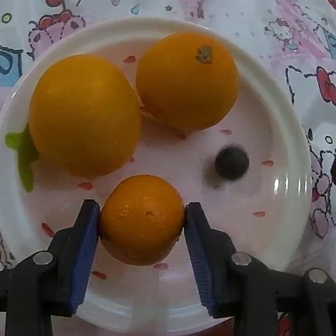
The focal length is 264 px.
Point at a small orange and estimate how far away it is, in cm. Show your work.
Position in the image: (141, 218)
Opposite edges: (101, 211), (182, 228)
Span in the image = sqrt((182 - 101)^2 + (228 - 211)^2) = 83 px
True span: about 3.5 cm
Depth = focal length * true span / span in the image = 264 * 3.5 / 83 = 11.1 cm
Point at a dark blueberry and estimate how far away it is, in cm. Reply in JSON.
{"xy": [231, 161], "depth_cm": 16.9}
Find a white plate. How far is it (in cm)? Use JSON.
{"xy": [288, 128], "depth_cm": 16.4}
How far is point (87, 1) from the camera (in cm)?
17.6
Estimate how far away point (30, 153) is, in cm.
14.2
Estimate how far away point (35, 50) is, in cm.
16.4
